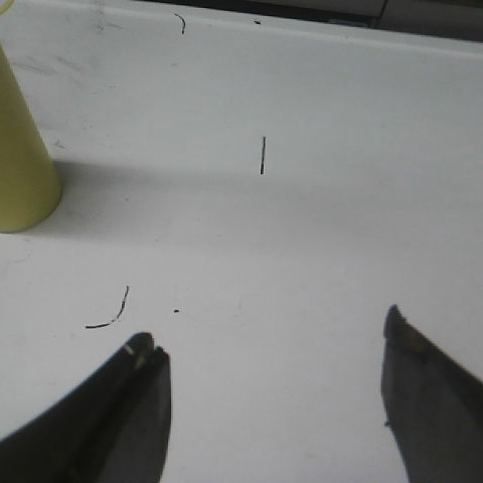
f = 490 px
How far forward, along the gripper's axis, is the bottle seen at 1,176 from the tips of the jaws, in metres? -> 0.188 m
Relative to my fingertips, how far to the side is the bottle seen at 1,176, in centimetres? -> left: 15.9 cm
